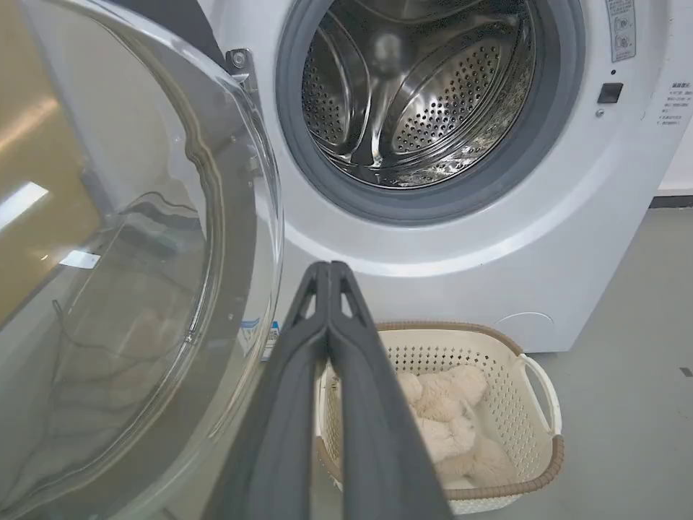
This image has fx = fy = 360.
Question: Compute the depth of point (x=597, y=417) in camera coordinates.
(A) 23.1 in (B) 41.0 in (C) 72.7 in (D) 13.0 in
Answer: A

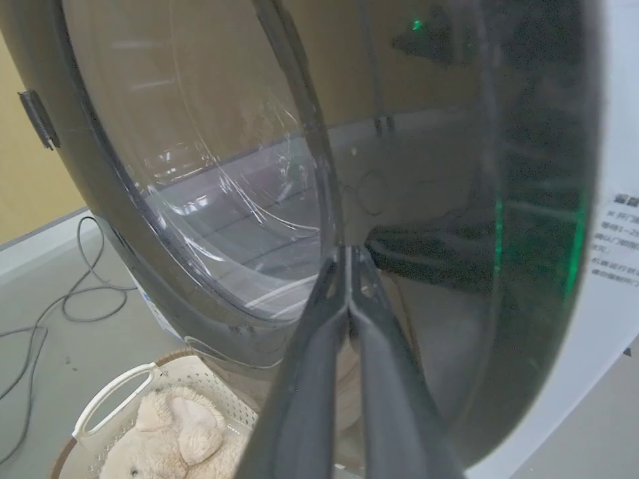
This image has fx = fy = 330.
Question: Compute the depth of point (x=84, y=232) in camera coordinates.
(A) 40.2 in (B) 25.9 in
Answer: A

